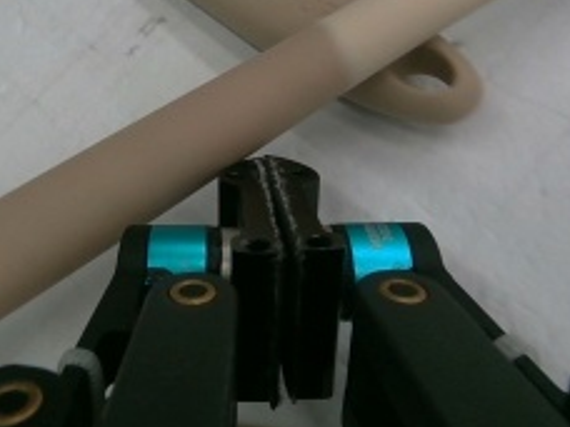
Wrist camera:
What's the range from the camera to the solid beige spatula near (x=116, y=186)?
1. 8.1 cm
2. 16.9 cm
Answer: 1
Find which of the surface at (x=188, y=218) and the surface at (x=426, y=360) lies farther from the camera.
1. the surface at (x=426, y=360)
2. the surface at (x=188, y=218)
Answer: 2
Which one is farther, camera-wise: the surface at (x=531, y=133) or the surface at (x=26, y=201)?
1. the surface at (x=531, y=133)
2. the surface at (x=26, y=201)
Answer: 1
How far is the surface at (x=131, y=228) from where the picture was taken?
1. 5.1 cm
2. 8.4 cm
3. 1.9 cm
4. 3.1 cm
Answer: 2
